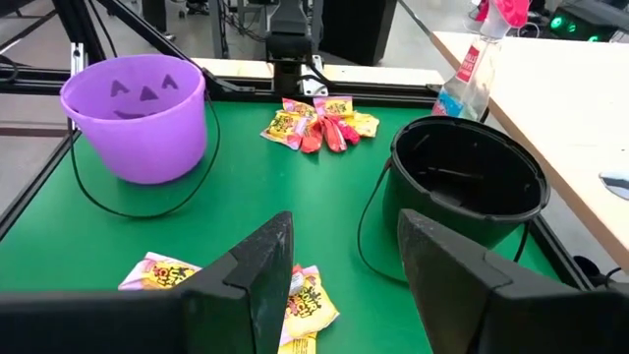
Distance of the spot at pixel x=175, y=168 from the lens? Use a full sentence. Judging by eye, the spot at pixel x=175, y=168 is 0.455 m from the camera.
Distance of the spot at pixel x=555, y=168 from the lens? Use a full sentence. Judging by eye, the spot at pixel x=555, y=168 is 0.551 m from the camera.
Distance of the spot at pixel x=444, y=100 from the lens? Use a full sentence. Judging by eye, the spot at pixel x=444, y=100 is 0.521 m from the camera.
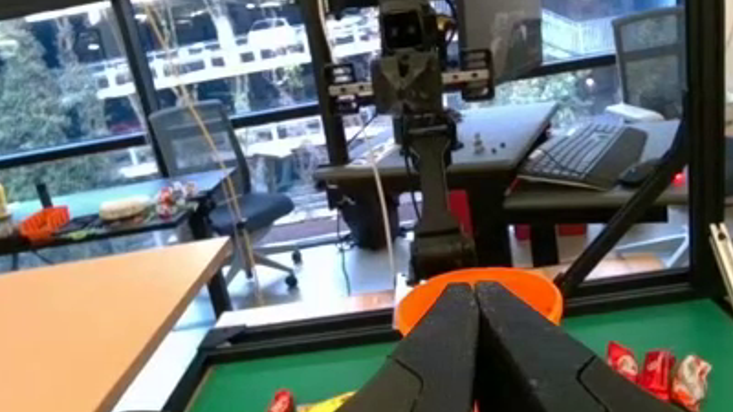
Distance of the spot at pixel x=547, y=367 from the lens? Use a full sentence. Judging by eye, the spot at pixel x=547, y=367 is 0.070 m from the camera.
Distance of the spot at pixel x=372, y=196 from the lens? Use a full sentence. Judging by eye, the spot at pixel x=372, y=196 is 1.295 m from the camera.
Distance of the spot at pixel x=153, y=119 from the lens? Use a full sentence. Judging by eye, the spot at pixel x=153, y=119 is 3.305 m from the camera.
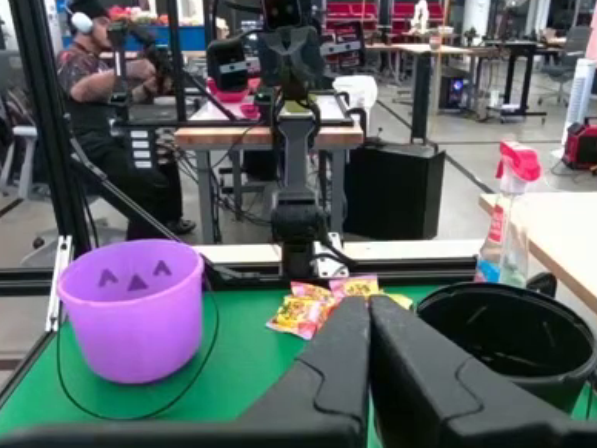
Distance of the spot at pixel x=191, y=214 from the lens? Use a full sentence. Judging by eye, the spot at pixel x=191, y=214 is 3.063 m from the camera.
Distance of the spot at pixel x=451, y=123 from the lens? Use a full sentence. Judging by eye, the spot at pixel x=451, y=123 is 5.295 m from the camera.
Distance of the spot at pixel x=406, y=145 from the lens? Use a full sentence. Judging by eye, the spot at pixel x=406, y=145 is 3.100 m from the camera.
